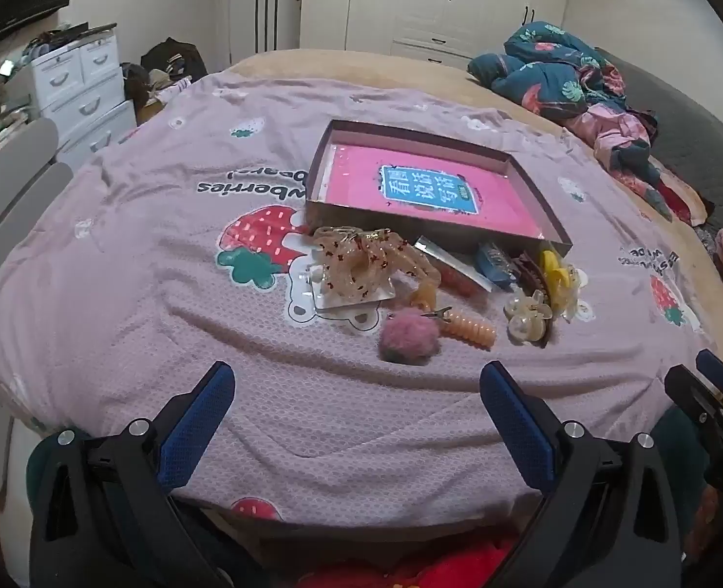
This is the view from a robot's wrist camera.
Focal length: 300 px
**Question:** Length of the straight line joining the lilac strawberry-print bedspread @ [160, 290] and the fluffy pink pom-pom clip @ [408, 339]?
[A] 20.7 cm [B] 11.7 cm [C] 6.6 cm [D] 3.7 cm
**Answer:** [A] 20.7 cm

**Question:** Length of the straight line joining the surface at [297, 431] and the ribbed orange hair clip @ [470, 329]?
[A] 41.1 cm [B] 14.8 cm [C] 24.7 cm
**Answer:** [B] 14.8 cm

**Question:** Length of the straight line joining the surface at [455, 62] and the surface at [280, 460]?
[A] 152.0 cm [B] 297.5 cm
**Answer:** [B] 297.5 cm

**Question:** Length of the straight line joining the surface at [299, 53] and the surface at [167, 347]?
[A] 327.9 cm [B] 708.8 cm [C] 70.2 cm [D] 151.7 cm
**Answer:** [D] 151.7 cm

